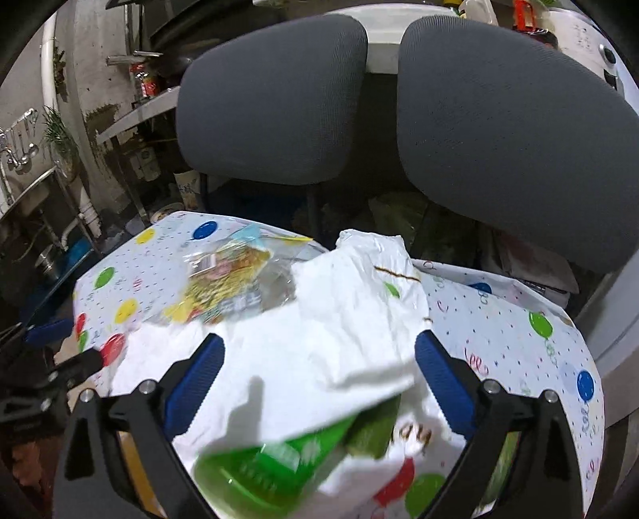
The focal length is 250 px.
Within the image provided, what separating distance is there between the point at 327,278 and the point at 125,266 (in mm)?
396

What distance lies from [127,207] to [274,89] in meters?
1.661

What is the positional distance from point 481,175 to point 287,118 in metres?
0.251

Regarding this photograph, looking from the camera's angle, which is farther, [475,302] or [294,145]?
[294,145]

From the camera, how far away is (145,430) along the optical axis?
0.144ft

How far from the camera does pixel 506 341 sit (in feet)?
0.709

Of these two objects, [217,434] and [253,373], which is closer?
[217,434]

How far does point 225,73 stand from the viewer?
0.942 ft

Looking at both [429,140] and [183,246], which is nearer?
[429,140]

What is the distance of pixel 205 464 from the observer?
0.093 metres

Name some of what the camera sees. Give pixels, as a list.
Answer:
- sink [24, 200]

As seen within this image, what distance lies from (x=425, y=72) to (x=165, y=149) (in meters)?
1.497

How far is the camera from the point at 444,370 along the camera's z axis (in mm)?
81

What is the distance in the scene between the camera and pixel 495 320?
24.1cm

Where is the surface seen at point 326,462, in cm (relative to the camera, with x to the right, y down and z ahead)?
(0.5, 14.3, 14.2)

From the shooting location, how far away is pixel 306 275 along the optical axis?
0.562 ft

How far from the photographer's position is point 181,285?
309 millimetres

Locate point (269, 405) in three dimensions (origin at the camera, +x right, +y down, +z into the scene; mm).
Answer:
(-28, 76, 121)
